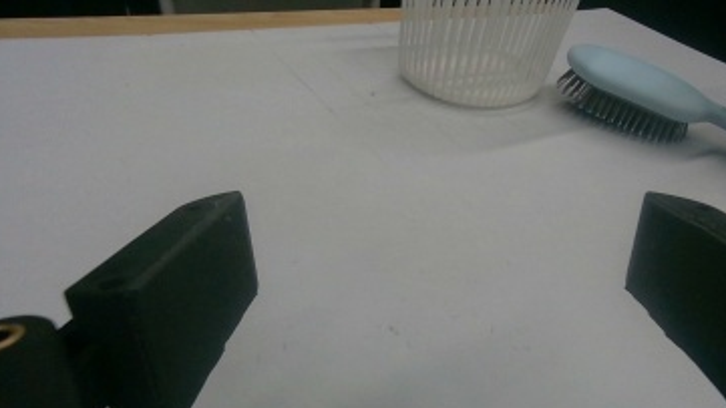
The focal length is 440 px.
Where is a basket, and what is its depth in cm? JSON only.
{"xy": [481, 51], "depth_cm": 30.1}
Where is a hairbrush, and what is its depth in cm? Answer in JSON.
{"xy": [636, 85], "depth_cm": 33.4}
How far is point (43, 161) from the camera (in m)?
0.214
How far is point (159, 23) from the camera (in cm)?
40.1
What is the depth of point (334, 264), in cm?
19.8
